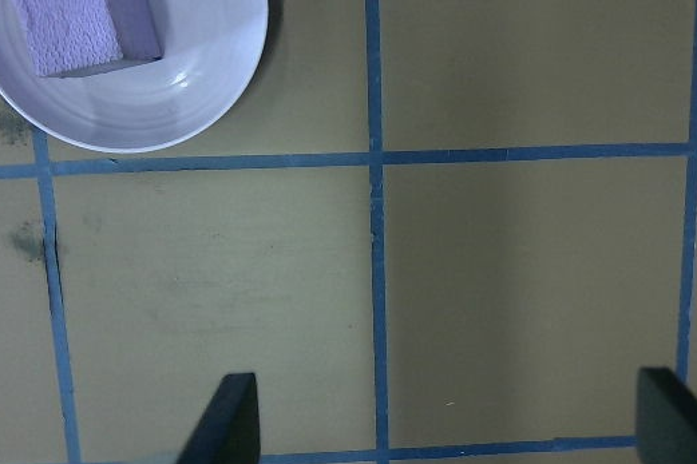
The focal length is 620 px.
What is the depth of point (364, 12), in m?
0.442
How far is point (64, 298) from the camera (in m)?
0.463
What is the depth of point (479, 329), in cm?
48.1
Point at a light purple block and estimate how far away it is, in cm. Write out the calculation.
Position in the image: (86, 19)
Edges: (25, 33), (147, 5)
Apparent span = √((147 − 25)² + (33 − 5)²) = 125 px
Physical span ≈ 7.9 cm
Distance from the camera = focal length × physical span / apparent span = 620 × 7.9 / 125 = 39.2 cm
